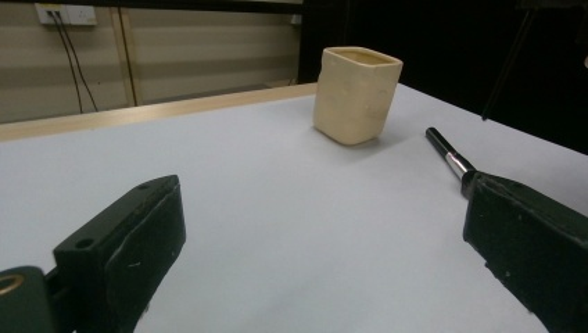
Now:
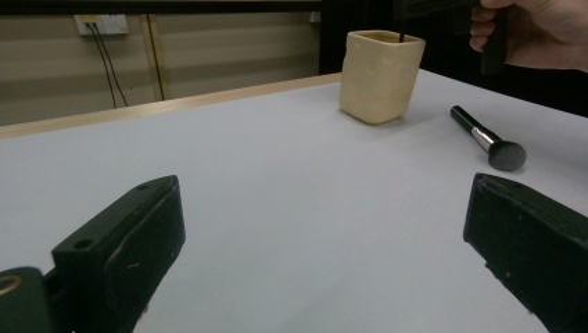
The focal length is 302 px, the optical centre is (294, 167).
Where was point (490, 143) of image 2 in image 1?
[463, 172]
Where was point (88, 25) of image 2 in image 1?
[50, 14]
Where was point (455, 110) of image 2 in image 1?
[430, 131]
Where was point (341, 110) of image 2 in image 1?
[315, 128]
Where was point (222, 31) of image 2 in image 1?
[199, 28]
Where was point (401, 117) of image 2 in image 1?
[376, 137]
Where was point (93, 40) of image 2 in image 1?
[56, 30]
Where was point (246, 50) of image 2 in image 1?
[224, 49]
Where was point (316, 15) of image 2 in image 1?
[297, 18]
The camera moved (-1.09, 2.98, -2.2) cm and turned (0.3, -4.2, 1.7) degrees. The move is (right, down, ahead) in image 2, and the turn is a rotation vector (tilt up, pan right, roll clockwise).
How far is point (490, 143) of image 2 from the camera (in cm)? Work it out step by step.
Same point in image 1: (463, 172)
Lens distortion: small
With the camera's turn undone = (463, 172) rotated by (-0.3, 4.2, -1.7) degrees = (493, 168)
Parallax in y = 168 - 143 = 25 px
Pixels from centre = 168 - 167 = 1 px
Depth = (focal length × move down - pixels from centre × move ahead) / parallax = (302 × 2.98 - 1 × (-2.2)) / 25 = (899.96 - (-2.2)) / 25 = 902.16 / 25 = 36.1 cm
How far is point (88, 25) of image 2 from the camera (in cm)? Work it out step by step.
Same point in image 1: (50, 14)
Lens distortion: small
With the camera's turn undone = (50, 14) rotated by (-0.3, 4.2, -1.7) degrees = (81, 31)
Parallax in x = 81 - 88 = -7 px, too small to triangulate
Depth ≈ 114.7 cm
